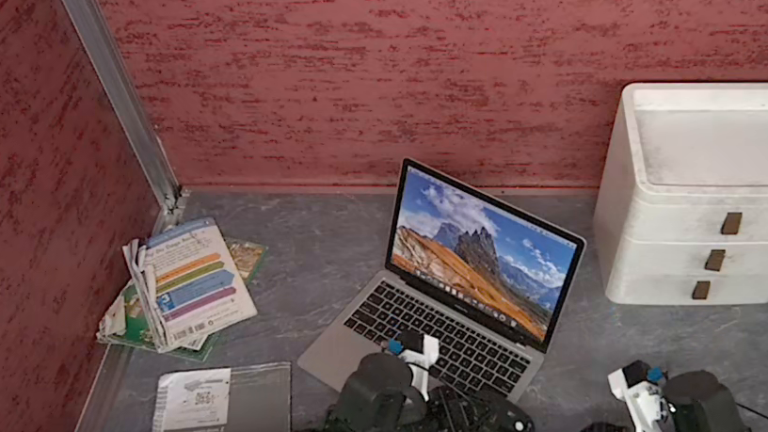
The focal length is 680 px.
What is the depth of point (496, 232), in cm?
97.1
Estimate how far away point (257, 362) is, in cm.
100.3
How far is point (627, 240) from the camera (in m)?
0.973
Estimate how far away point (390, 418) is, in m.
0.684
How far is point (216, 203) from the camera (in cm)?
121.7
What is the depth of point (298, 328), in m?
1.049
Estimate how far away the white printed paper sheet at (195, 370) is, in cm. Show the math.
Opposite edges: (159, 373), (231, 367)
Real size ≈ 9.7 cm
Size in the image = √((231 − 159)² + (373 − 367)²) = 72 px
Depth = focal length × real size ÷ size in the image = 680 × 9.7 ÷ 72 = 91.6 cm
